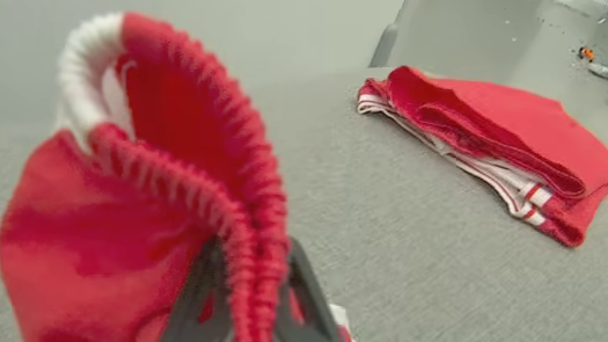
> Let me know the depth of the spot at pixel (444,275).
31.3 cm
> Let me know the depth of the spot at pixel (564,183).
39.7 cm
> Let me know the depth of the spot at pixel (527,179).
41.1 cm
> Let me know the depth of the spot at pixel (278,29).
90.3 cm
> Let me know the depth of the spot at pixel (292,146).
38.2 cm
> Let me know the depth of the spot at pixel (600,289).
35.7 cm
